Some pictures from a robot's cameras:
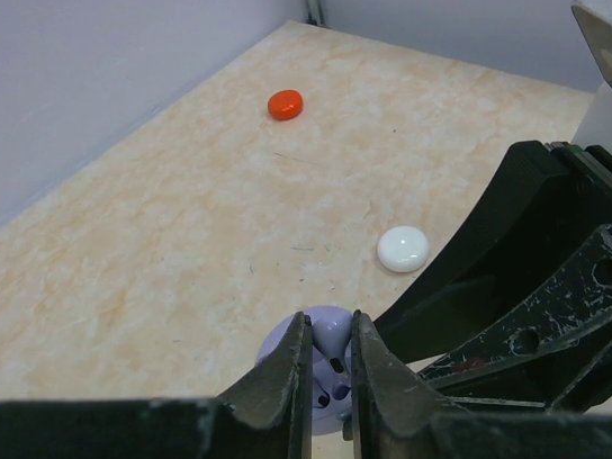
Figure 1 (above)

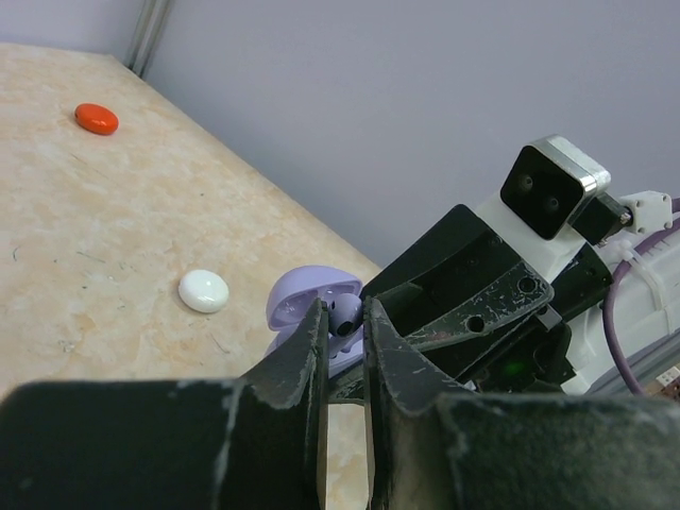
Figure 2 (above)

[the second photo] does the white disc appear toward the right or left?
left
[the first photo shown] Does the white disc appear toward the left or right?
right
